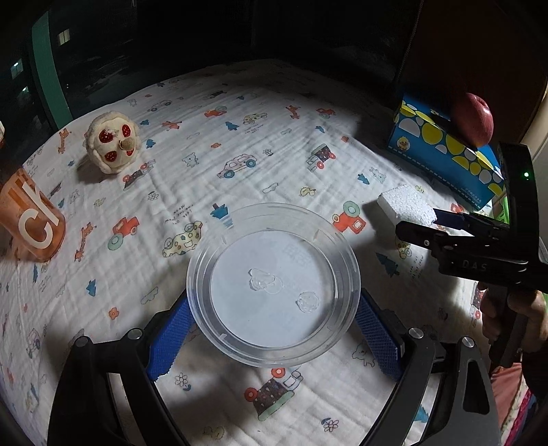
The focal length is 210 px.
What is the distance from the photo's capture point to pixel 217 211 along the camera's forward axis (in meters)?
0.207

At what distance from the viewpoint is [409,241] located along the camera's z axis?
164 mm

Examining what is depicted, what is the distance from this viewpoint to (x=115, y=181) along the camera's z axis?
0.730 ft

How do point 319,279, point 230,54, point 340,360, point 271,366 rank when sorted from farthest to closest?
point 230,54, point 340,360, point 319,279, point 271,366

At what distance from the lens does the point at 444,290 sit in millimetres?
172

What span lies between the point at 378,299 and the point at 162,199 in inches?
9.65

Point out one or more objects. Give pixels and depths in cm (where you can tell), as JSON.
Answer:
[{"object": "clear round plastic dish", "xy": [274, 261]}, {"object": "foam block", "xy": [404, 203], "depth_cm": 19.9}, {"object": "red apple", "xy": [474, 118]}]

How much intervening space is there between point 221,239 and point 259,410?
13.1 cm

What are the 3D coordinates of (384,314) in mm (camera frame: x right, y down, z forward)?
(54, 39, 87)

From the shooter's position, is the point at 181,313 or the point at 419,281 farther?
the point at 419,281

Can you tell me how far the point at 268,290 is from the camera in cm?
11.7

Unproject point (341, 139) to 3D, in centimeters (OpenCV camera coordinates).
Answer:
(10.5, -14.5, 29.0)

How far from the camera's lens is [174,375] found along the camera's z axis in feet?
0.411

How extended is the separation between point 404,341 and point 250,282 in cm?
8.7

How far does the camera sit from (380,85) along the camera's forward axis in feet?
1.390

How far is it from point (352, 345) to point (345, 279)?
0.247 feet

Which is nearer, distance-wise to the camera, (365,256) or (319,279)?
(319,279)

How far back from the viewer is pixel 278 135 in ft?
0.928
